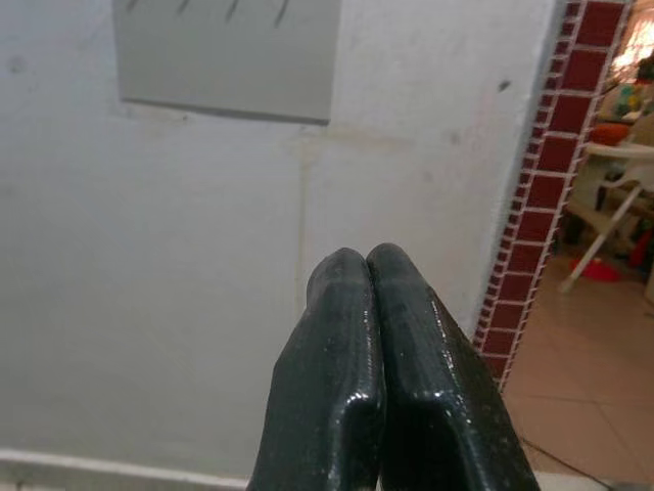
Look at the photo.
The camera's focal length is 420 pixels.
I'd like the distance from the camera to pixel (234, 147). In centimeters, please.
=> About 59 cm
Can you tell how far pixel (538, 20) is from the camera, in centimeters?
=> About 51 cm
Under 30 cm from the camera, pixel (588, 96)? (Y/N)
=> N
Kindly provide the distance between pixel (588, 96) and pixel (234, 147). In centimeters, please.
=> About 47 cm
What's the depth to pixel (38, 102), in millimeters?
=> About 585 mm
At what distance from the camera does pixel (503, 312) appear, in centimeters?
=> About 65 cm
